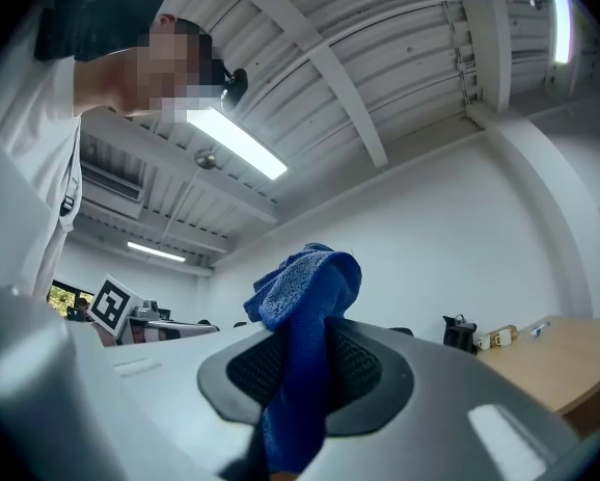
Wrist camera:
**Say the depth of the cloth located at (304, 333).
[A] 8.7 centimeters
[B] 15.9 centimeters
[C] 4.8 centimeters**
A

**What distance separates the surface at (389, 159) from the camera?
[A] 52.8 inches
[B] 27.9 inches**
A

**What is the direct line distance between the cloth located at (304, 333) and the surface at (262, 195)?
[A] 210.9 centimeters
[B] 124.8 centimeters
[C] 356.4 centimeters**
A

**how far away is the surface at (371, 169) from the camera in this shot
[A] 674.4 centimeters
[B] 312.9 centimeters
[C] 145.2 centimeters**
C

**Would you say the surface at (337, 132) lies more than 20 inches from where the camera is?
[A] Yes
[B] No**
A

